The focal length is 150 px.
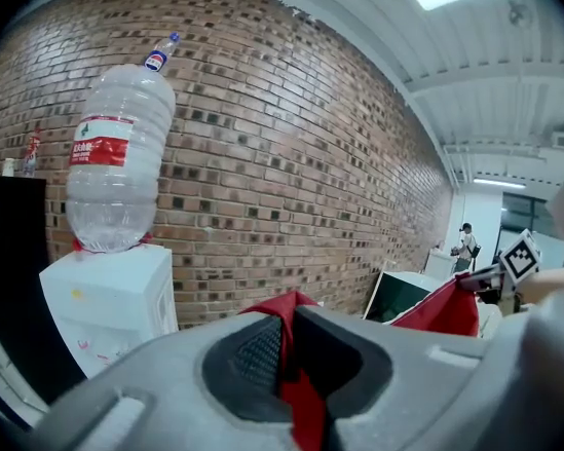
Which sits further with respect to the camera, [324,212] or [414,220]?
[414,220]

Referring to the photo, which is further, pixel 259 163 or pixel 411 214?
pixel 411 214

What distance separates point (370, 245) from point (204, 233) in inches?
46.48

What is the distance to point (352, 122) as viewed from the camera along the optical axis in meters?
0.864

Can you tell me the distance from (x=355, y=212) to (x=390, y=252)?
77.8 cm

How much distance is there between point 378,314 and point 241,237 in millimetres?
1496

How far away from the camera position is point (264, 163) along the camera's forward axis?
0.685 meters

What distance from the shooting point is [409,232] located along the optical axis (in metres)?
1.507

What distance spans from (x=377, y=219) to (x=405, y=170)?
27.13 inches

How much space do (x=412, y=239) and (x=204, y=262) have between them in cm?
220.9

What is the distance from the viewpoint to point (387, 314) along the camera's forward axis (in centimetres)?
111.9

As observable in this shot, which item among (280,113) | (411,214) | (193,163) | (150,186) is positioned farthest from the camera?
(411,214)

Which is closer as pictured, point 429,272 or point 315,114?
point 315,114

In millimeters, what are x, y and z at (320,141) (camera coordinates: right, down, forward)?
(203, -466, 785)

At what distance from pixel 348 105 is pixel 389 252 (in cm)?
134.9

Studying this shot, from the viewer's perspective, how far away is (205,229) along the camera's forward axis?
24.67 inches

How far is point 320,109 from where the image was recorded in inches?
29.47

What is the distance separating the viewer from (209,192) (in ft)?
1.993

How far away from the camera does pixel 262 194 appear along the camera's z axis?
2.318ft

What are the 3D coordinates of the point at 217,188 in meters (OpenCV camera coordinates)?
(-0.269, -0.154, 0.619)

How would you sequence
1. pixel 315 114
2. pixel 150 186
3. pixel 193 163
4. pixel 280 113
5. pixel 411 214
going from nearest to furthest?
pixel 150 186 → pixel 193 163 → pixel 280 113 → pixel 315 114 → pixel 411 214

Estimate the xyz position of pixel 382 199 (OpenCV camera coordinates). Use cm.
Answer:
(82.3, -22.0, 112.6)

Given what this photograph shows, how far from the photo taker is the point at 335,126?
812 mm
